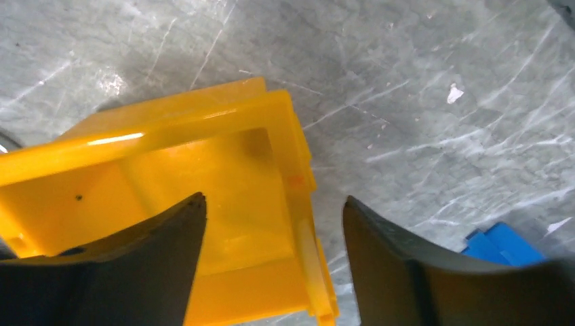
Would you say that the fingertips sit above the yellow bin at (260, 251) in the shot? Yes.
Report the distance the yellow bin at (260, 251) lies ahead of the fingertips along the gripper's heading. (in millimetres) 12
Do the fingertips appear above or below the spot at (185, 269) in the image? Above.
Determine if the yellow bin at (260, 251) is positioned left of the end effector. Yes.
